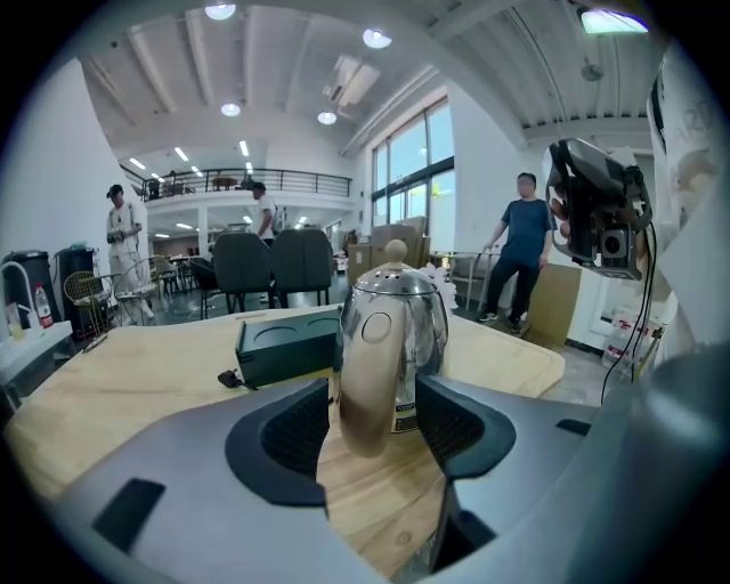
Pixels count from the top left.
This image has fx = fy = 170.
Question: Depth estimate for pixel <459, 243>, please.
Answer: About 285.7 cm from the camera.

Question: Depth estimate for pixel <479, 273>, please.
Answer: About 233.3 cm from the camera.

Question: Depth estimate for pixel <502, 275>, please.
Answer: About 158.5 cm from the camera.

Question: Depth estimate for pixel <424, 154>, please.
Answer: About 342.2 cm from the camera.

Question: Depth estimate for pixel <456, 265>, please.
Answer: About 268.3 cm from the camera.

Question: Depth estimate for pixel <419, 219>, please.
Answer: About 254.3 cm from the camera.

